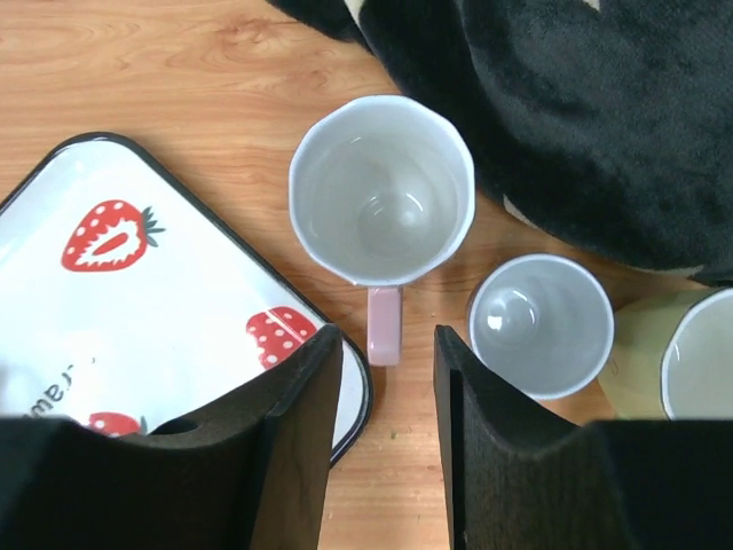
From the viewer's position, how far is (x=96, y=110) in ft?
1.141

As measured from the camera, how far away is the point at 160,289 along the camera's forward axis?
0.332 metres

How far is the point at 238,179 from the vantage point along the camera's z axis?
0.336m

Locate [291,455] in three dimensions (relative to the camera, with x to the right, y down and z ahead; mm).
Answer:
(-13, 31, 86)

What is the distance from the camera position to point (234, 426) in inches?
2.93

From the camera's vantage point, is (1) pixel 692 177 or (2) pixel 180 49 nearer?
(1) pixel 692 177

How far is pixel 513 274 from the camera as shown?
24.0 cm

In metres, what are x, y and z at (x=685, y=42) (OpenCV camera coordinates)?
(0.118, -0.086, 0.171)

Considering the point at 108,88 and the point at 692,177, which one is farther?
the point at 108,88

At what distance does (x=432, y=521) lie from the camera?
0.310m

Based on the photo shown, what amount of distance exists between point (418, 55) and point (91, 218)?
0.239 metres

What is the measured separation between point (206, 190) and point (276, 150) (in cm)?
5.4

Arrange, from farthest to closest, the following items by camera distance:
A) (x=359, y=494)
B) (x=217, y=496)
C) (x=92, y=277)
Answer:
(x=92, y=277), (x=359, y=494), (x=217, y=496)

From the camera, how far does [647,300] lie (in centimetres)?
25.4

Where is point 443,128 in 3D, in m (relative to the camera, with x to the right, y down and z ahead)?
(0.034, -0.063, 0.210)

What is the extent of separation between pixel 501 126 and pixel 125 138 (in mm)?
238

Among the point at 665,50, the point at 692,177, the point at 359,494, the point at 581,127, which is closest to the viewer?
the point at 665,50

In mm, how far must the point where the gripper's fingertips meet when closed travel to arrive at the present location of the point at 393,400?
180

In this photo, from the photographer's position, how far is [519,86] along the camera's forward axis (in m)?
0.265

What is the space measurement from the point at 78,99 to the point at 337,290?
0.221 m

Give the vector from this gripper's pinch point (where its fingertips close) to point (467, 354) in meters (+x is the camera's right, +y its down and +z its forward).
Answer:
(0.017, 0.000, -0.035)

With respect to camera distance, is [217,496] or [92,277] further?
[92,277]

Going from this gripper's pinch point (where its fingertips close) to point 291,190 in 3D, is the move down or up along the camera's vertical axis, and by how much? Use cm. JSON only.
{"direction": "up", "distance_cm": 5.5}

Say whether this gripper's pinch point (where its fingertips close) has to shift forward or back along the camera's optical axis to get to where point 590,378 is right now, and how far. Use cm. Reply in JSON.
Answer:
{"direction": "forward", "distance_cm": 7.4}

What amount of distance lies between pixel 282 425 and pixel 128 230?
29.7cm

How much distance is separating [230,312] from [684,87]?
275 millimetres

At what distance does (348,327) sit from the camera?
32.3 centimetres
